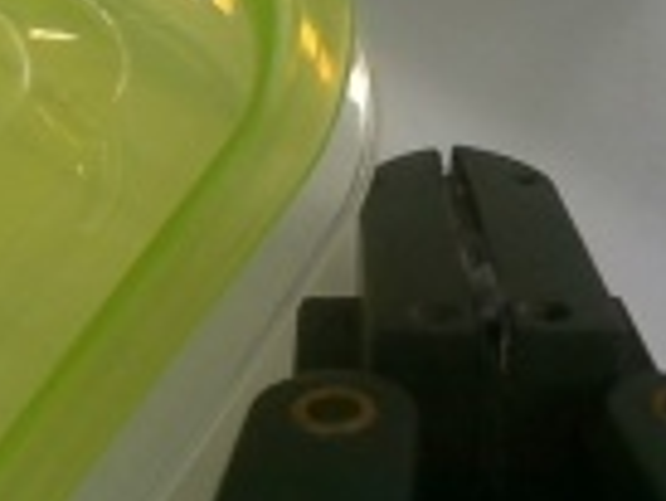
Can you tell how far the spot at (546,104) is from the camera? 133 mm
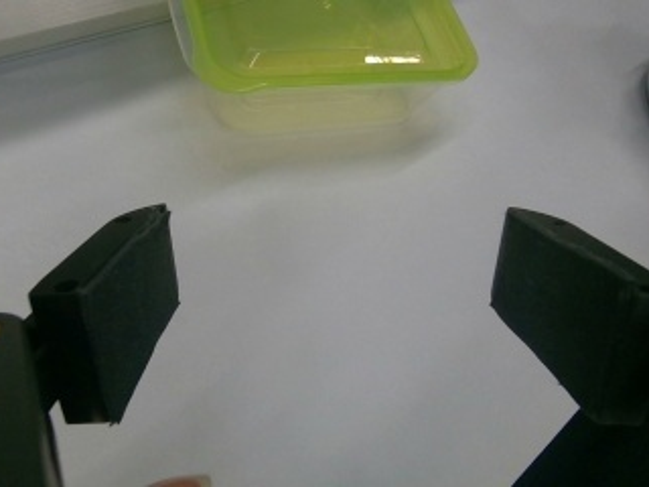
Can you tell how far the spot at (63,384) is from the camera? 71 mm
